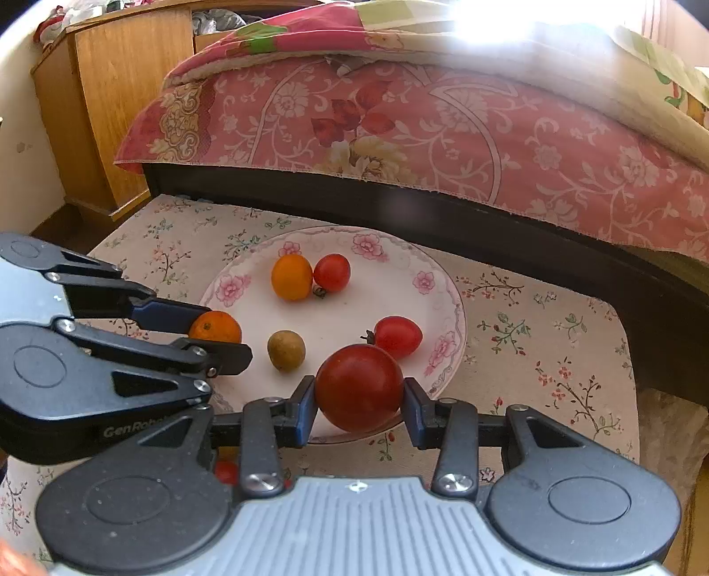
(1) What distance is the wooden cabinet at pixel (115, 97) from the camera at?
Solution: I'd say 0.492 m.
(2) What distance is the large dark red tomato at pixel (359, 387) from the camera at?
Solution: I'd say 0.123 m.
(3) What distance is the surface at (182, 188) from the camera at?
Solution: I'd say 0.383 m.
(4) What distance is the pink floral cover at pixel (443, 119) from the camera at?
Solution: I'd say 0.237 m.
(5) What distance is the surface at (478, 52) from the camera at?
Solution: I'd say 0.194 m.
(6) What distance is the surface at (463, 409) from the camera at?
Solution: I'd say 0.093 m.
